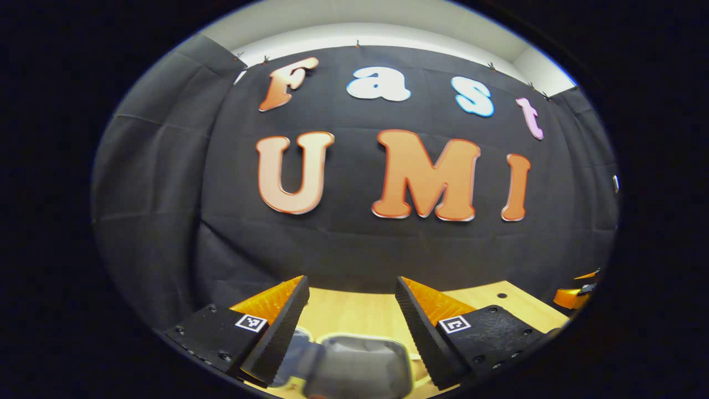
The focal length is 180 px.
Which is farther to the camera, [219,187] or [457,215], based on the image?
[219,187]

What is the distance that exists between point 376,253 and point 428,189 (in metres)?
0.284

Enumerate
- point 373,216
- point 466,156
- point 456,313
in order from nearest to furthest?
1. point 456,313
2. point 466,156
3. point 373,216

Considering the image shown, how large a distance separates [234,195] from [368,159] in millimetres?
540

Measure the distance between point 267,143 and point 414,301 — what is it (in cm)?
63.3

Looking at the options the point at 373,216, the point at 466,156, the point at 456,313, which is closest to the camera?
the point at 456,313

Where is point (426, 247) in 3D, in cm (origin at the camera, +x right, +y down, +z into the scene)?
(21.9, 15.3, 48.4)

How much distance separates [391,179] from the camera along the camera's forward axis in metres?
0.490

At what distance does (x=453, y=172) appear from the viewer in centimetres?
40.6

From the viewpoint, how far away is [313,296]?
63.1cm

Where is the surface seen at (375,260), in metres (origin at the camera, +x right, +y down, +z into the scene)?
(0.076, 0.222, 0.565)

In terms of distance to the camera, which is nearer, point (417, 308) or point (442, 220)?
point (417, 308)

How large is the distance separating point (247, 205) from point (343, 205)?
1.242 feet

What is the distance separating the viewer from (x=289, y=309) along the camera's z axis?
87 mm

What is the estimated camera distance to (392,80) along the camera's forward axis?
446 mm

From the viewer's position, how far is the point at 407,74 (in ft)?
1.379

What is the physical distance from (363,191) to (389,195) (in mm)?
81

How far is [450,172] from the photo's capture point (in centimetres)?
41.1

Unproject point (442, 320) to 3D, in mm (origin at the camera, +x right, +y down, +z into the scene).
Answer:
(48, 72, 67)

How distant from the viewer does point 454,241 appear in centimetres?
44.6

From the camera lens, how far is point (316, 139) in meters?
0.510

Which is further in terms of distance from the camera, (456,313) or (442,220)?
(442,220)

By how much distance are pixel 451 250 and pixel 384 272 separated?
0.244 metres
